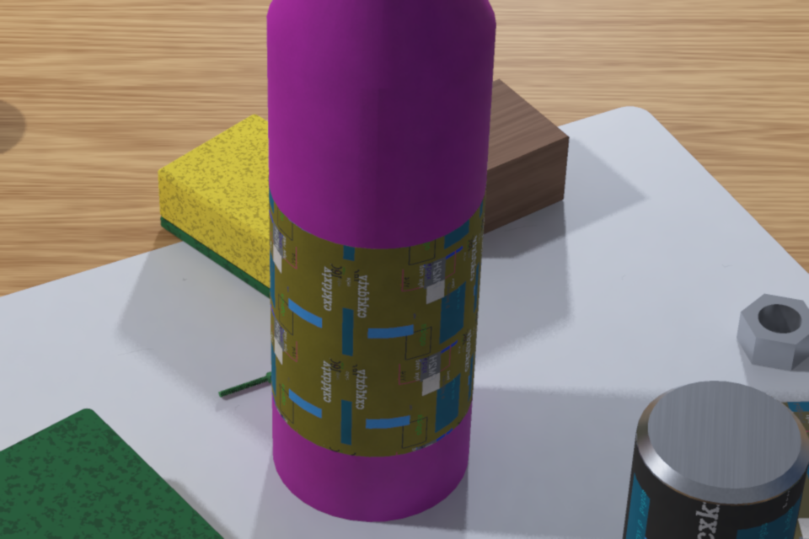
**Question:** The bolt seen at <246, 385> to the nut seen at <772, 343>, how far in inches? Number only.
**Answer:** 9.6

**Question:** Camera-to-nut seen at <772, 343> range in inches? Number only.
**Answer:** 42.8

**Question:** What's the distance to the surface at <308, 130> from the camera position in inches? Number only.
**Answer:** 35.0

